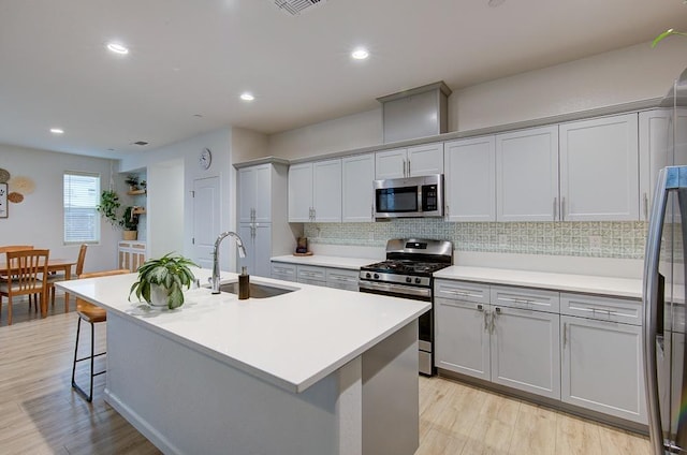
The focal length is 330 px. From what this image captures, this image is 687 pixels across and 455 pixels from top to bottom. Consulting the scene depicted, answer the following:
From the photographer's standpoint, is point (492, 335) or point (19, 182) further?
point (19, 182)

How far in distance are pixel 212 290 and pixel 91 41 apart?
2118 mm

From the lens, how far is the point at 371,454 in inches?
57.5

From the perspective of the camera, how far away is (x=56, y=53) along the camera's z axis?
2.65m

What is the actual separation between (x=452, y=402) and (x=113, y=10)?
11.9 ft

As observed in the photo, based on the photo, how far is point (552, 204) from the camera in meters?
2.65

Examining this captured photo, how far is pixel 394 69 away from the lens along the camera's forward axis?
295cm

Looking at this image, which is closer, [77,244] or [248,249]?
[248,249]

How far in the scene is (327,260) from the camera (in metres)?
4.01

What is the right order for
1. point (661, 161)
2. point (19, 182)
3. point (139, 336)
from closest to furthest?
point (661, 161)
point (139, 336)
point (19, 182)

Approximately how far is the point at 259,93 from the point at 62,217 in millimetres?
5541

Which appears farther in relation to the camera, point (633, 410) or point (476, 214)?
point (476, 214)

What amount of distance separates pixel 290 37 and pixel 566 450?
3298 mm

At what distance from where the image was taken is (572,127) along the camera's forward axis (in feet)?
8.39

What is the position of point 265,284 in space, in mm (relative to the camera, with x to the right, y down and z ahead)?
(-564, 416, 2373)

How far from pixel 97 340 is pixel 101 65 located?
2.93m

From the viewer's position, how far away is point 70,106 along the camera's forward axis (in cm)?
386

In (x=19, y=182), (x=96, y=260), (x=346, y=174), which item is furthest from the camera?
(x=96, y=260)

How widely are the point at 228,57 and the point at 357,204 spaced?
1.94 meters

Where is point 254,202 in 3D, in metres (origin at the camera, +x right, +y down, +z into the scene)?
(-1.20, -0.34, 4.43)

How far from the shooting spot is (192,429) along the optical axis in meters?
1.75

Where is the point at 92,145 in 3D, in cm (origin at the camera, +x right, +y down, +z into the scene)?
(-439, -144, 574)

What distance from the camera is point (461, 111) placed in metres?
3.39
